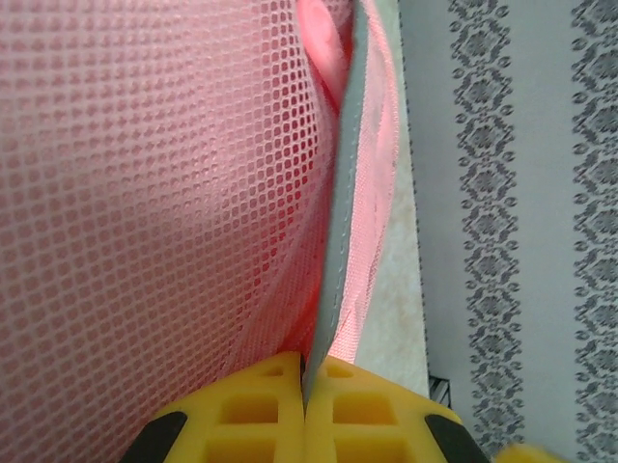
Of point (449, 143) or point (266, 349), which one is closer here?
point (266, 349)

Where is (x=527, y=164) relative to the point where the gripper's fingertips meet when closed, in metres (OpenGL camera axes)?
(0.289, 0.123, -0.399)

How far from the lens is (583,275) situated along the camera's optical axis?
1.573ft

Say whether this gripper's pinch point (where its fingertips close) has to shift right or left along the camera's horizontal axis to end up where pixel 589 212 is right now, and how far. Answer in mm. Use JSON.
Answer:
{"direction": "right", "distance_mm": 349}

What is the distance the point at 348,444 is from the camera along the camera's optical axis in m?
0.059

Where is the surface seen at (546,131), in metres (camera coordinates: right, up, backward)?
(0.304, 0.127, -0.474)

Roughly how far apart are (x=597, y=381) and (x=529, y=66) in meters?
0.419

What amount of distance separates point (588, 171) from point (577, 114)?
70mm

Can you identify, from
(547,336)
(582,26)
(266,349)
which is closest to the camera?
(266,349)

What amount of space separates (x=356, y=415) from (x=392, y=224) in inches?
14.84

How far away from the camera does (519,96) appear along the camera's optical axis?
0.484 metres

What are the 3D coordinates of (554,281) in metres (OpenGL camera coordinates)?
(0.332, -0.066, -0.499)

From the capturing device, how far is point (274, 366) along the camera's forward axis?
8.3 cm

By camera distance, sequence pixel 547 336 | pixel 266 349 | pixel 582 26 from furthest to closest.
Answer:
pixel 547 336 → pixel 582 26 → pixel 266 349

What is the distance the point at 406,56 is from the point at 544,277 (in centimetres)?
36.6

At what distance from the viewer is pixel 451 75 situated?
20.65 inches

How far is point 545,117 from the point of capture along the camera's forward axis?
47.2 cm

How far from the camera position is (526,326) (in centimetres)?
52.8

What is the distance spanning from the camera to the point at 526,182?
496 mm

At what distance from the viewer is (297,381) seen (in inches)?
2.97

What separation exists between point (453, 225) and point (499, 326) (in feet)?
0.531

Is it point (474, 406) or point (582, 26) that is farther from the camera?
point (474, 406)

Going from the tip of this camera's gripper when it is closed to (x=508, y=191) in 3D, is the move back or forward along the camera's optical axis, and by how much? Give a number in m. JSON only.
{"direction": "forward", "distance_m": 0.418}

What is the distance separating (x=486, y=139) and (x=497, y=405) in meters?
0.398

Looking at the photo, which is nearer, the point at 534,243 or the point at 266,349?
the point at 266,349

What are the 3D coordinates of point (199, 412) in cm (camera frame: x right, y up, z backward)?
(-1.8, -3.1, -6.4)

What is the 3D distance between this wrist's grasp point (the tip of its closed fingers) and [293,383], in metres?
0.020
